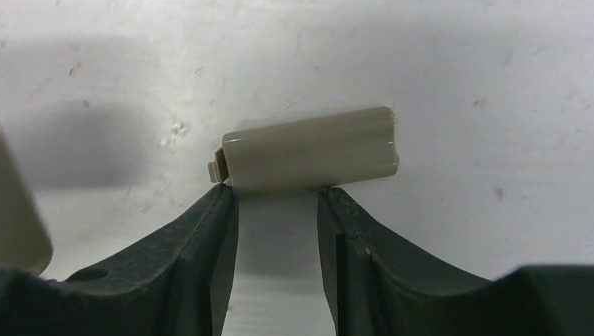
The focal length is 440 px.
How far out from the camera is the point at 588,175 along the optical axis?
5.81 inches

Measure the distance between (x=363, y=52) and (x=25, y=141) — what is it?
121mm

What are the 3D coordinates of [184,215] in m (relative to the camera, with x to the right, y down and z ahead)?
(-0.029, 0.012, 0.112)

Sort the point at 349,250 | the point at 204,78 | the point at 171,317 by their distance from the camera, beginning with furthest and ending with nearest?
the point at 204,78, the point at 349,250, the point at 171,317

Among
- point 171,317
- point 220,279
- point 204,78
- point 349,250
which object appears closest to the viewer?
point 171,317

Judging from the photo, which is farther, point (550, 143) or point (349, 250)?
point (550, 143)

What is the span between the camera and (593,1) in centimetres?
13.0

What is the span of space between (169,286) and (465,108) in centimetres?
11.0

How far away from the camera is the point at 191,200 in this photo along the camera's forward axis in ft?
0.51

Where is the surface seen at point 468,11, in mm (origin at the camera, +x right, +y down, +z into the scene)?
(53, -48, 132)

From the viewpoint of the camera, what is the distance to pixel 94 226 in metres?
0.16

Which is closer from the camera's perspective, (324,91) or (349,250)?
(349,250)

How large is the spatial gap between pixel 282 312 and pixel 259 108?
7.9 cm

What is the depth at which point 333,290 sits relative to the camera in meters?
0.12

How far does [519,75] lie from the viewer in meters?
0.14

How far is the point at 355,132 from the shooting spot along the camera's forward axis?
14.1 cm

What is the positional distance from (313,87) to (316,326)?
0.09 metres

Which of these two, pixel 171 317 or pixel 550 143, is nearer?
pixel 171 317

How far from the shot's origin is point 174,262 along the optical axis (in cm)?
8.1

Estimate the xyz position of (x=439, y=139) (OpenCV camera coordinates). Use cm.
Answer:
(4.7, -1.0, 14.5)

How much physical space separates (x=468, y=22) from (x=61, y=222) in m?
0.16

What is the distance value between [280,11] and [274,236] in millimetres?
78

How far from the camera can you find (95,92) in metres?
0.14
